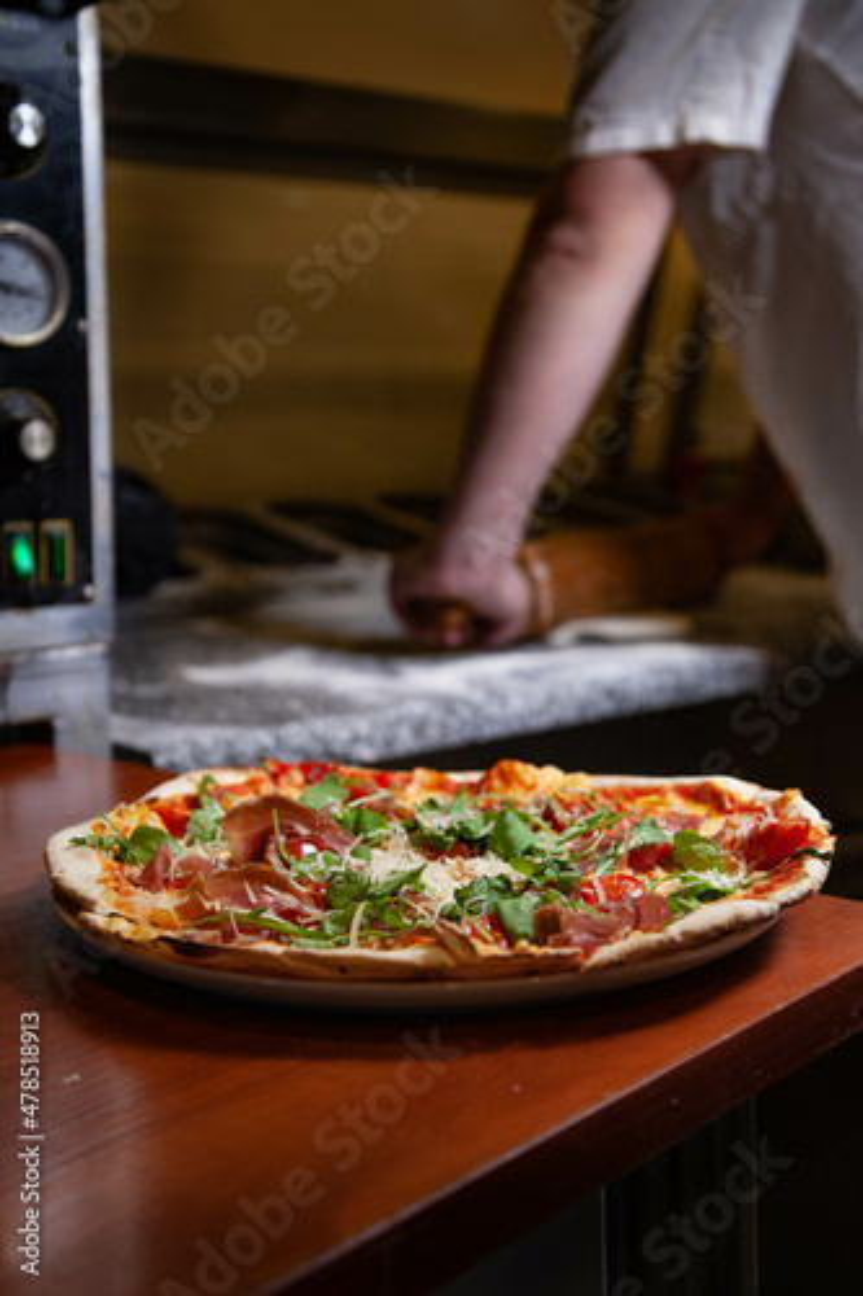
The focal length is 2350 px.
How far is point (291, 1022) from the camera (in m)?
0.917
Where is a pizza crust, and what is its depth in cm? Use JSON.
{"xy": [410, 960], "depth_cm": 88.8}
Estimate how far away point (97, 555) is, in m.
1.339
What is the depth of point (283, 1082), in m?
0.874
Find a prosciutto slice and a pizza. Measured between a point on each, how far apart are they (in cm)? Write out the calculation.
Prosciutto slice: at (599, 921), depth ≈ 91.6 cm
Pizza: at (436, 869), depth ≈ 98.0 cm
Offset across the image ≈ 6.5 cm
Depth offset = 98.0 - 91.6 = 6.4 cm
Total distance = √(offset across the image² + depth offset²) = √(6.5² + 6.4²) = 9.1 cm
